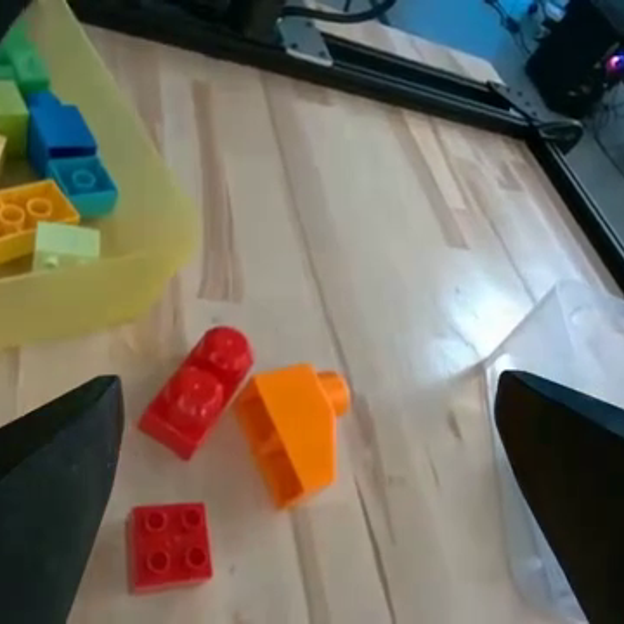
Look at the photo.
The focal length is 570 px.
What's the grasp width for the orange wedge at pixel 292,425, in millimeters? Best guess: 60 mm.
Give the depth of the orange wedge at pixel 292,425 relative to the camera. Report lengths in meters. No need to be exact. About 0.28 m.
